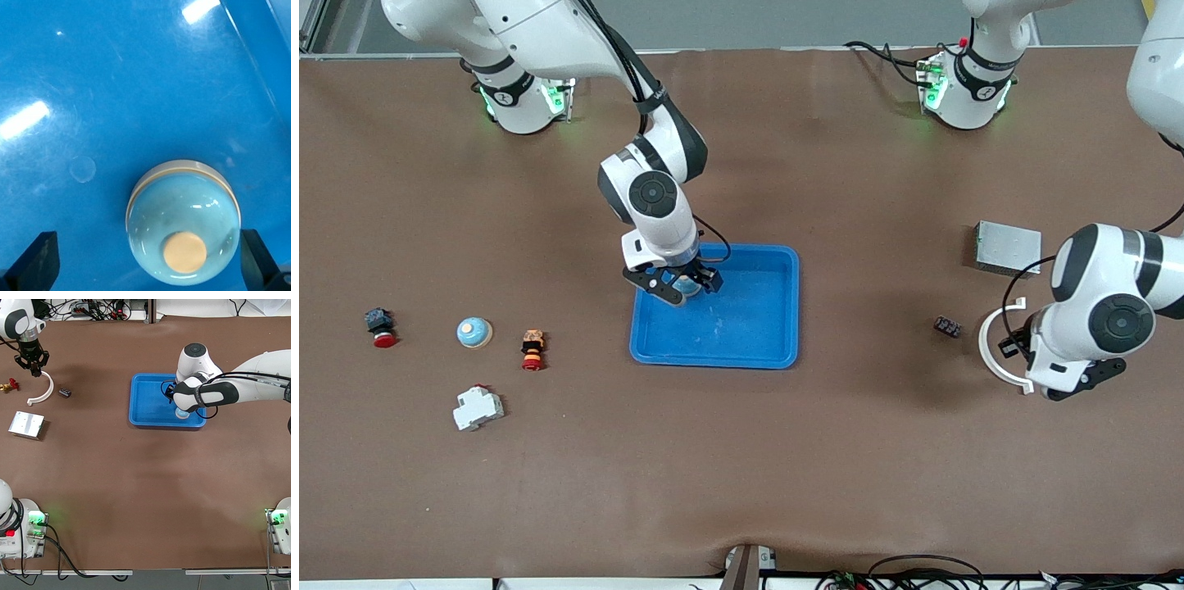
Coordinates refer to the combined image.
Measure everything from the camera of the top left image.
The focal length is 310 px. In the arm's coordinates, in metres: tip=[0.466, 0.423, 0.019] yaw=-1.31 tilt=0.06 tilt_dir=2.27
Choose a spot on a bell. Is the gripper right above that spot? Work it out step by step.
Bell: pixel (184, 221)
Where the gripper would land: (149, 236)
Error right in the image ≈ 0.018 m
Error up in the image ≈ 0.015 m
Image right, in the arm's axes = (cos(yaw), sin(yaw)) = (cos(-1.31), sin(-1.31)) = (0.258, -0.966)
Image up, in the arm's axes = (-sin(yaw), cos(yaw)) = (0.966, 0.258)
Move = error right × image right + error up × image up = 0.018 × (0.258, -0.966) + 0.015 × (0.966, 0.258) = (0.019, -0.014) m
Goal = tip + move = (0.466, 0.423) + (0.019, -0.014) = (0.485, 0.409) m
Length of the move = √(0.019² + (-0.014)²) = 0.024 m
Lined up (within 0.02 m)? 0.024 ≥ 0.02, so no
